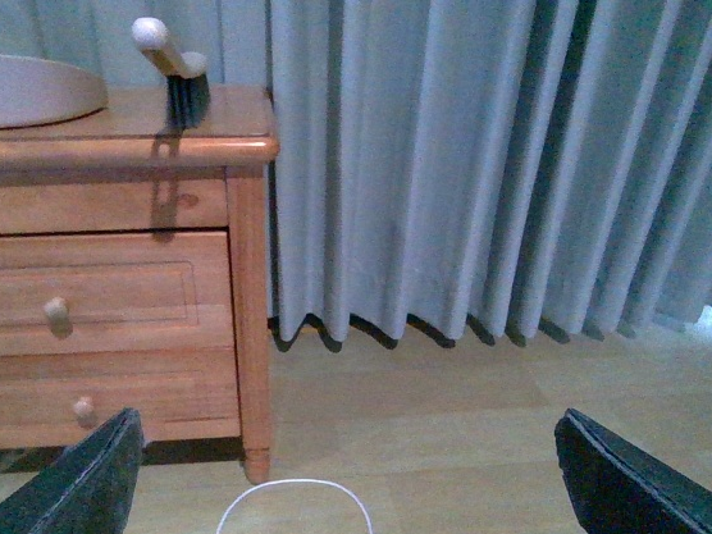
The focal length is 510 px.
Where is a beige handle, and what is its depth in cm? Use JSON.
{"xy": [56, 313], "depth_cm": 54.8}
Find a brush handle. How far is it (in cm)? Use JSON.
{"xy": [154, 39], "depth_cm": 45.3}
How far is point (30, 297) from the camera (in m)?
0.561
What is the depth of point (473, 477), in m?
0.819
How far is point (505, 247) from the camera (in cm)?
95.9
